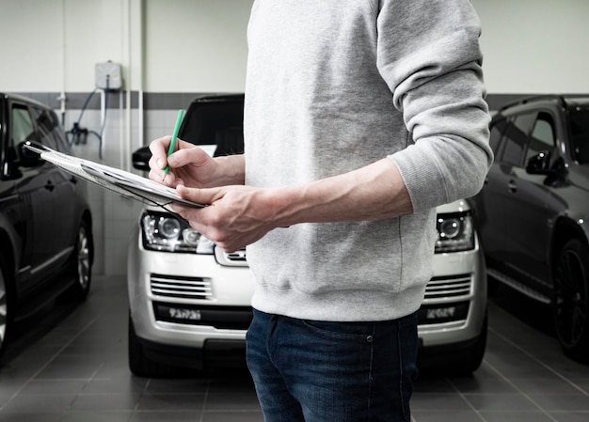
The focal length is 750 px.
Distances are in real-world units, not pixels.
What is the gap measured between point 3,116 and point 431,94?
429 centimetres

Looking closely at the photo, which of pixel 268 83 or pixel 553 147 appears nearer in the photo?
pixel 268 83

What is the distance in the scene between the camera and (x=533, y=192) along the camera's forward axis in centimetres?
533

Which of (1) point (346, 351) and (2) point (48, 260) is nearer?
(1) point (346, 351)

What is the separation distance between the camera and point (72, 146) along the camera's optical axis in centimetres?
802

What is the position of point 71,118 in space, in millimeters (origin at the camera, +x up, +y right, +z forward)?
(999, -2410, 8078)

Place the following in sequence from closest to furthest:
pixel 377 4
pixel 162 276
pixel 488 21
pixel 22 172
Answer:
pixel 377 4 → pixel 162 276 → pixel 22 172 → pixel 488 21

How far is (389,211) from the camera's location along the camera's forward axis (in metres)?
1.10

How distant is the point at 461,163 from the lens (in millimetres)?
1094

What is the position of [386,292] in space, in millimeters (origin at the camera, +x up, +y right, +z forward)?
(-133, 149, 1212)

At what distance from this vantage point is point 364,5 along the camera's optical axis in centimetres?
114

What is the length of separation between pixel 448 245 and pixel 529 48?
5.08 m

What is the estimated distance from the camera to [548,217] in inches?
197

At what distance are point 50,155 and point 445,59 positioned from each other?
0.65 metres

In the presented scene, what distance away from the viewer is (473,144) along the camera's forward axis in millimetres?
1111

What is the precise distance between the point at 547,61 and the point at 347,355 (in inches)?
307

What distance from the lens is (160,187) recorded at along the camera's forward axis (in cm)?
114

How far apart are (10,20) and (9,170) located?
3.93 m

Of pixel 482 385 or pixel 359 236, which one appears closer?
pixel 359 236

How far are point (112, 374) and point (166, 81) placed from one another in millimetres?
4443

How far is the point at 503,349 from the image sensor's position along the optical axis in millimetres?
4992

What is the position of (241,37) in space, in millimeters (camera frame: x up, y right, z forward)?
(1881, -575, 8062)

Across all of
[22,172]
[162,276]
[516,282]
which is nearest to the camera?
[162,276]
